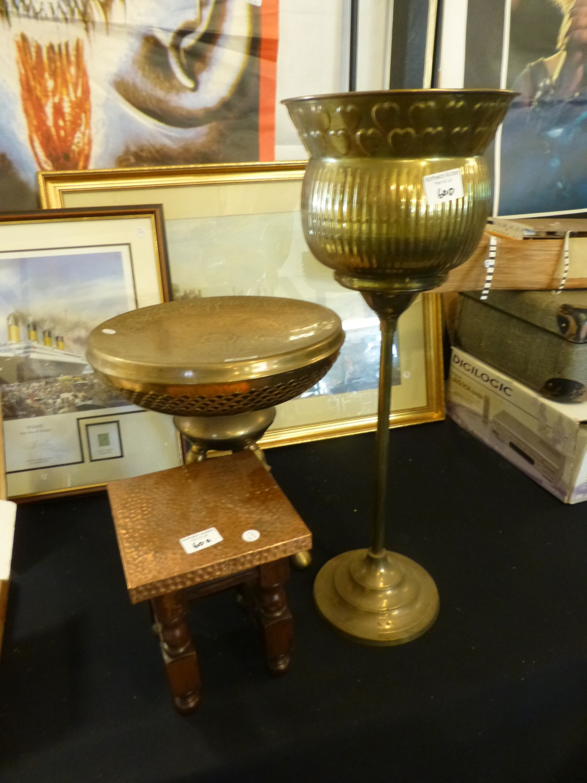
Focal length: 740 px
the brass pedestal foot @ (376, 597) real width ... 6.3 inches.
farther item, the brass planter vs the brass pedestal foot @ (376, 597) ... The brass pedestal foot.
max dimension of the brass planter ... 20.8 inches.
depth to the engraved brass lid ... 32.5 inches.
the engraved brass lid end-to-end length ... 11.4 inches.
